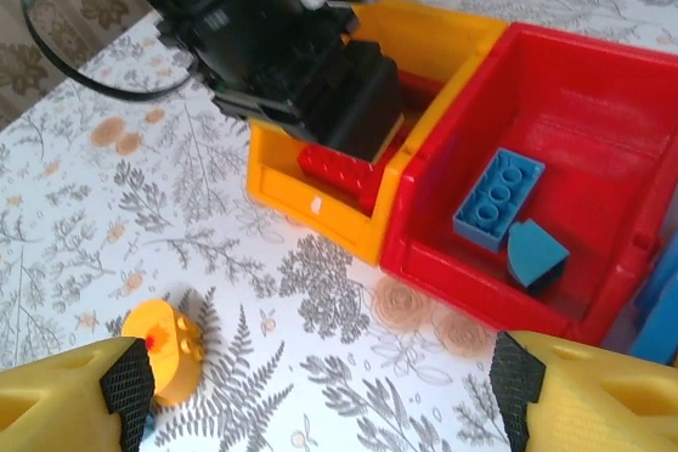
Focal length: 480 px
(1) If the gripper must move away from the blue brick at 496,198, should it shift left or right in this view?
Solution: left
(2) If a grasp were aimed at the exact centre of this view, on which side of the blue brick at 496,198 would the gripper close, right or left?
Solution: left
